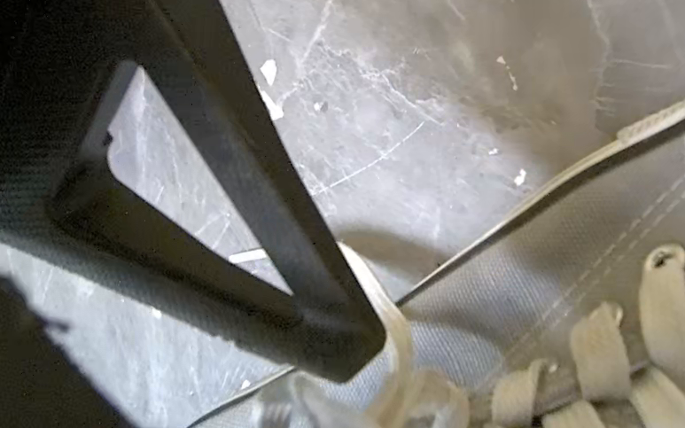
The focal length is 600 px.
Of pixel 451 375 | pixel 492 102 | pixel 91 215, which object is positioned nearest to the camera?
pixel 91 215

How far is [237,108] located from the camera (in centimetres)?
9.7

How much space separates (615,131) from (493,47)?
0.04 m

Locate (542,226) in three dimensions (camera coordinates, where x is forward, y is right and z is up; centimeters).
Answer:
(14.2, 4.9, -0.2)

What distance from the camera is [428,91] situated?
193 mm

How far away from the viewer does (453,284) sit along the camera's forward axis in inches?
6.00

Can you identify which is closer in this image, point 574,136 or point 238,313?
point 238,313

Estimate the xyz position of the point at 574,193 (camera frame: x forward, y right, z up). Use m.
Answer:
(0.139, 0.056, 0.005)

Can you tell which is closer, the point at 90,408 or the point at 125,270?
the point at 90,408

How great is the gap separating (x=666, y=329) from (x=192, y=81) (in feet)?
0.31

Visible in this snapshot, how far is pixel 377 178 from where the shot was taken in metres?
0.20

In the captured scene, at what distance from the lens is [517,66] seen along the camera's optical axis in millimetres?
178

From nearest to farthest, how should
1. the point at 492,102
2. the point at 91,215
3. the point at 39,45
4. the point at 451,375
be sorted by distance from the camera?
the point at 39,45, the point at 91,215, the point at 451,375, the point at 492,102

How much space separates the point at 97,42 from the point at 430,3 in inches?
5.07

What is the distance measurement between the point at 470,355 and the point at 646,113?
7.8cm

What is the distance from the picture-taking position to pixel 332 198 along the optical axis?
20.8cm

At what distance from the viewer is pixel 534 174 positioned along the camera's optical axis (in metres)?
0.17

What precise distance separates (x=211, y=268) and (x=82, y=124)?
0.112 ft

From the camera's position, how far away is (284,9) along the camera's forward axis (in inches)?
9.11

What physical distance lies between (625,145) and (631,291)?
0.03m

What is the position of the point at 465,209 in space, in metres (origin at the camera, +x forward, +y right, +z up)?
(0.181, 0.038, 0.002)

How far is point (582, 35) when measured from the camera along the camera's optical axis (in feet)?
0.55
